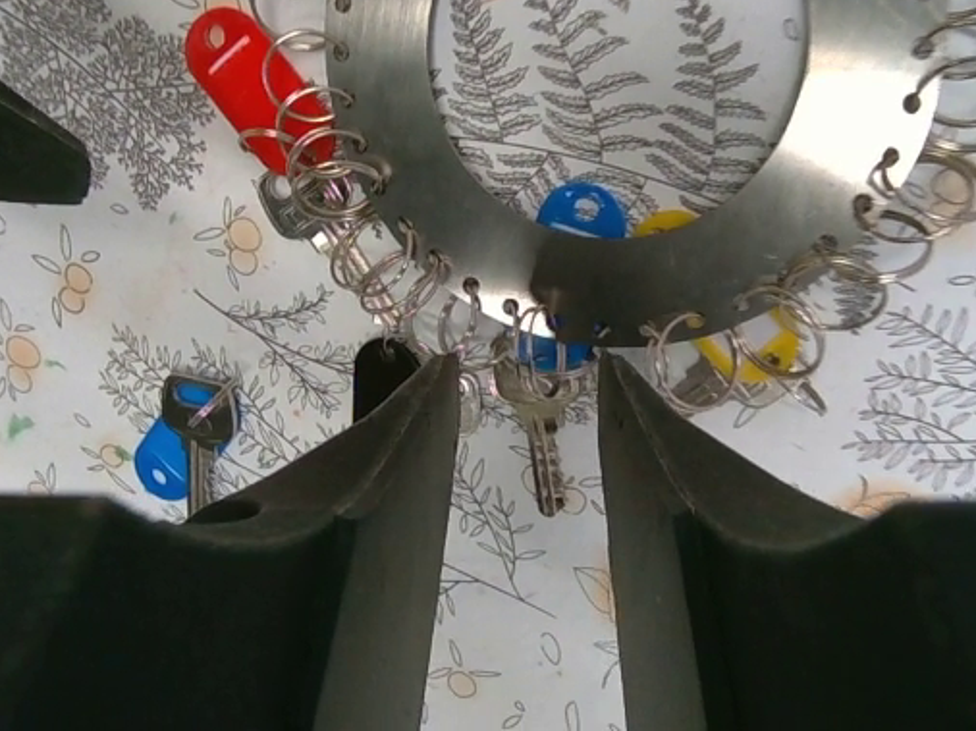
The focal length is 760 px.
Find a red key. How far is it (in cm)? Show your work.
Position in the image: (226, 41)
Edge pixels: (197, 21), (298, 138)
Span in the image = √((298 - 197)² + (138 - 21)²) = 155 px
True span ≈ 4.1 cm
Distance from the camera = focal length · true span / span in the image = 760 · 4.1 / 155 = 20.1 cm
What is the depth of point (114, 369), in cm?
23.2
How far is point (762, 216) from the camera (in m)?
0.17
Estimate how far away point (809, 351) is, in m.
0.18
